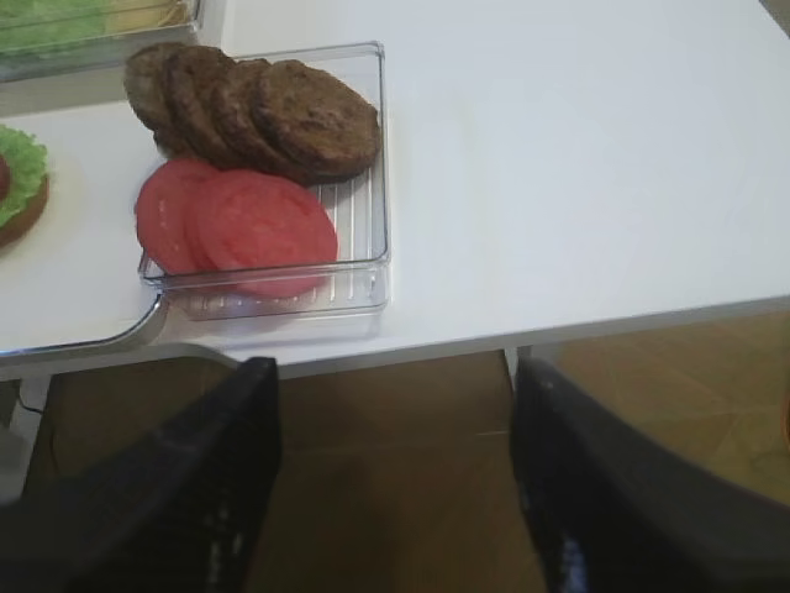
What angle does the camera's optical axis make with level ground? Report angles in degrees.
57°

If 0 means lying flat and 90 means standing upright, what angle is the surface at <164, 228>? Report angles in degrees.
41°

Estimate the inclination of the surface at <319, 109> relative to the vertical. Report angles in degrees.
56°

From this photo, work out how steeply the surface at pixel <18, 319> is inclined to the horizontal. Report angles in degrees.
1°

